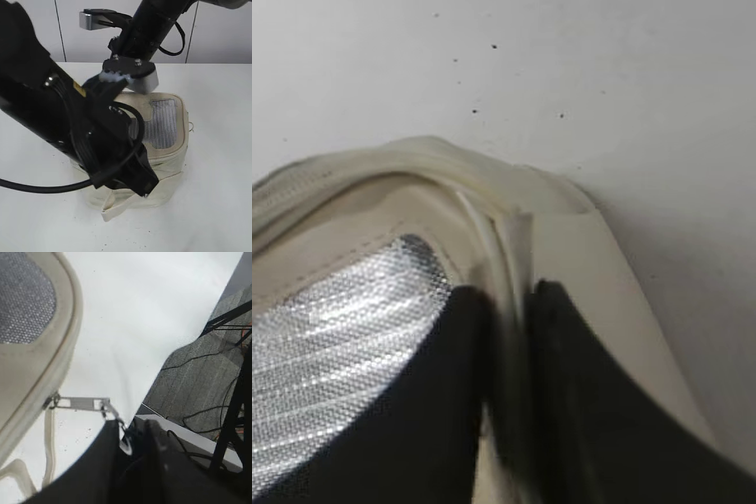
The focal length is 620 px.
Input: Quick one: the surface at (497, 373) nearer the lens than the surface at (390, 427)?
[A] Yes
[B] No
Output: B
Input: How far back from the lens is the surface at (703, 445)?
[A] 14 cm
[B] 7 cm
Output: B
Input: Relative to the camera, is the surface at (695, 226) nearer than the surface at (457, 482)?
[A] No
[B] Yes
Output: A
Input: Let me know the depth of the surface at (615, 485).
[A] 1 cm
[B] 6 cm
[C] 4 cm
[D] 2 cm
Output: B
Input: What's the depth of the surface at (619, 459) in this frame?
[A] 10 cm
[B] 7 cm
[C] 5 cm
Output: B
